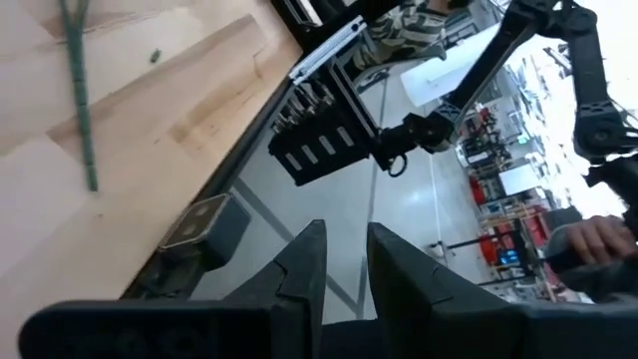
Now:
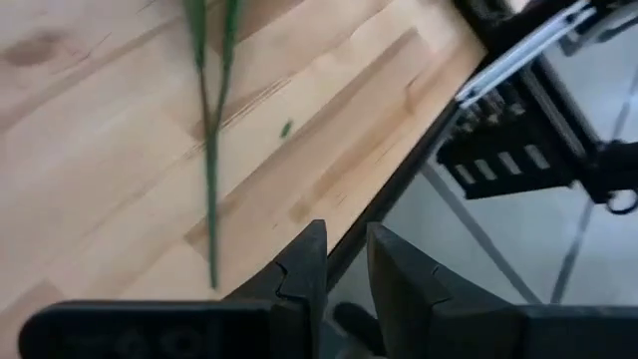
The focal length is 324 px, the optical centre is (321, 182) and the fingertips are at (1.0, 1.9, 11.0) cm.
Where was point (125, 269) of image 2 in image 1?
out of view
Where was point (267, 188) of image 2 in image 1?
[143, 105]
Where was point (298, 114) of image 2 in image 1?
[165, 47]
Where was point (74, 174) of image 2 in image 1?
out of view
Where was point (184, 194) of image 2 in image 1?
[45, 86]
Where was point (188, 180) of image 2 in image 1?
[47, 72]
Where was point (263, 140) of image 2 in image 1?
[133, 58]
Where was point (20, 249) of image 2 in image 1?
out of view
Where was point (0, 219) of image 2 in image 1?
out of view
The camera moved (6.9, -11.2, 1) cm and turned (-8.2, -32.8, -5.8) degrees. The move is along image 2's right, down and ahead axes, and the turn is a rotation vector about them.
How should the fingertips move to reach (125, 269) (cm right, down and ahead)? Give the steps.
Same point in image 1: out of view, so can't triangulate
Estimated depth: about 21.4 cm
Right of the camera: about -13.1 cm
Down from the camera: about 5.9 cm
From the fingertips = (right, down, depth) - fingertips = (-13.1, 5.9, 21.4) - (1.0, 1.9, 11.0) = (-14.1, 4.0, 10.4) cm
Between the fingers? no
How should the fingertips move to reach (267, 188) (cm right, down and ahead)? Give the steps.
Same point in image 1: (143, 105)
Lens distortion: small
With the camera's turn undone = (143, 105) rotated by (8.2, 32.8, 5.8) degrees = (351, 58)
Shift in y = 58 - 188 = -130 px
Pixels from centre = 58 - 182 = -124 px
Depth = (focal length * move down - pixels from centre * move ahead) / shift = (324 * (-11.2) - (-124) * 1) / (-130) = (-3628.8 - (-124)) / (-130) = -3504.8 / (-130) = 27.0 cm
Right of the camera = (x - centre x) * depth / focal length = (267 - 321) * 27.0 / 324 = -4.5 cm
Down from the camera = (y - centre y) * depth / focal length = (188 - 182) * 27.0 / 324 = 0.5 cm
From the fingertips = (right, down, depth) - fingertips = (-4.5, 0.5, 27.0) - (1.0, 1.9, 11.0) = (-5.5, -1.4, 16.0) cm
Between the fingers? no
